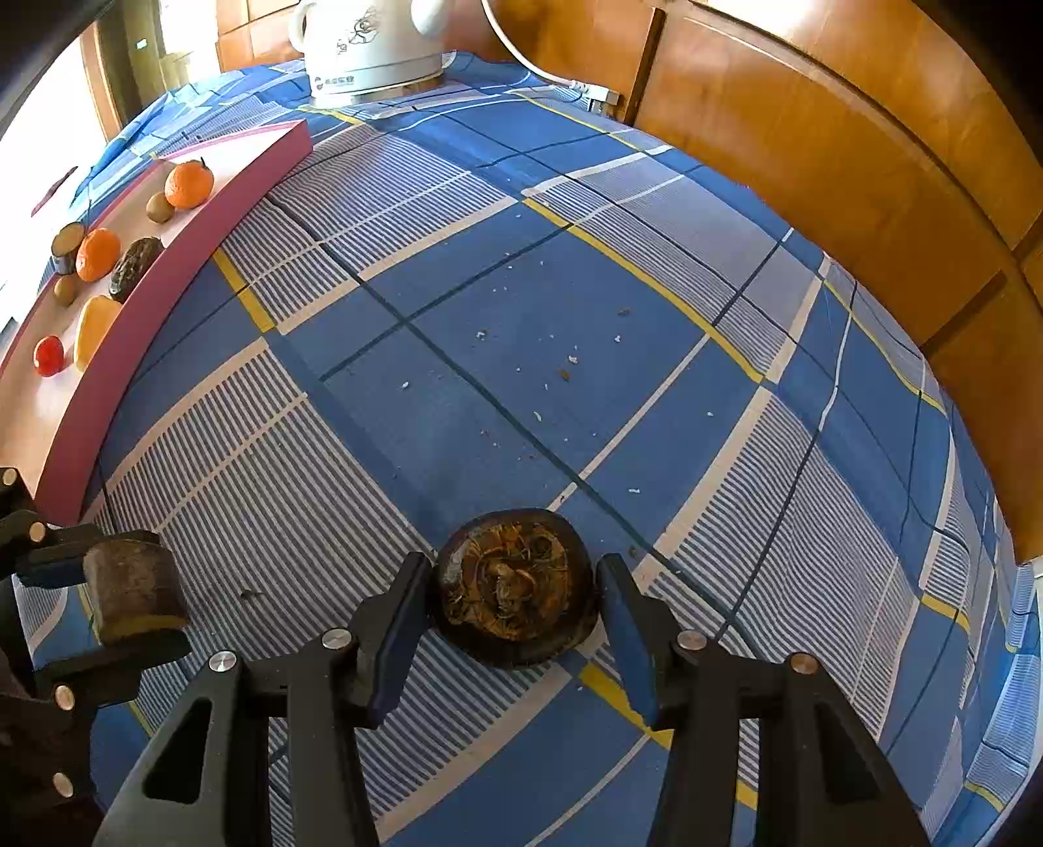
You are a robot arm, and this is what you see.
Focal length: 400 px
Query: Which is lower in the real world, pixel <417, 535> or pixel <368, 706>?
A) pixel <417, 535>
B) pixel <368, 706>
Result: A) pixel <417, 535>
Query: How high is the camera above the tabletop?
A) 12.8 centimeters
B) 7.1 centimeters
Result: A) 12.8 centimeters
